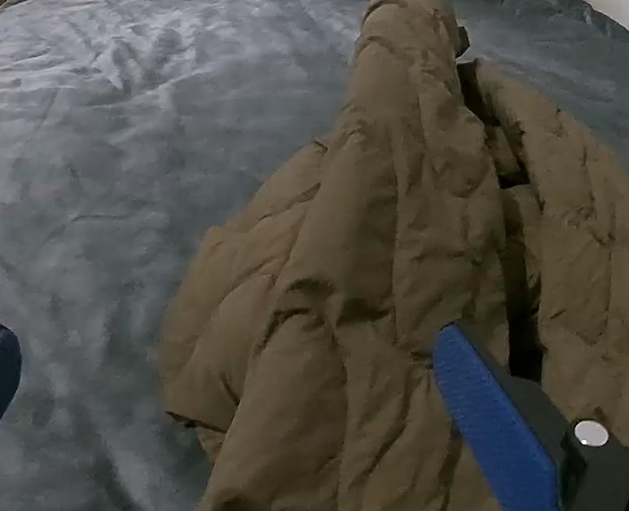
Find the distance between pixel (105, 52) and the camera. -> 796 millimeters
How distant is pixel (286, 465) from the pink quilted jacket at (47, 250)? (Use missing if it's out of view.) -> missing
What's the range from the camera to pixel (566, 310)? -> 296 millimeters
